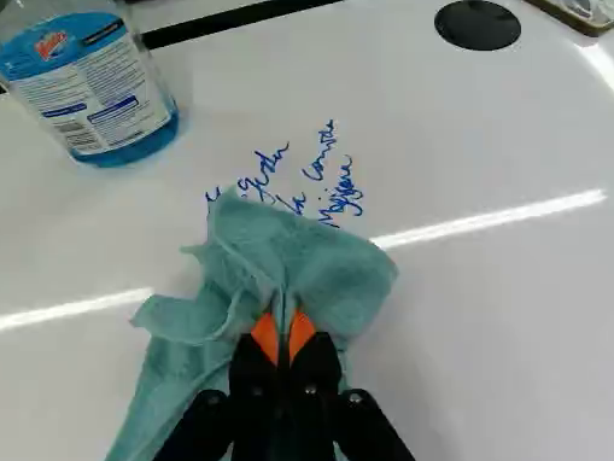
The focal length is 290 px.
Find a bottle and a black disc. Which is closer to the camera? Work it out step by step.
Bottle: pixel (57, 40), depth ≈ 18.7 cm
Black disc: pixel (478, 25), depth ≈ 30.6 cm
Compare the depths: 18.7 < 30.6
Closer to the camera: bottle
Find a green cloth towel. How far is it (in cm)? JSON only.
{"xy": [265, 257], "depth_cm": 16.1}
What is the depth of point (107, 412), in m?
0.21
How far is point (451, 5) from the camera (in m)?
0.32
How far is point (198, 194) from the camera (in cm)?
26.7
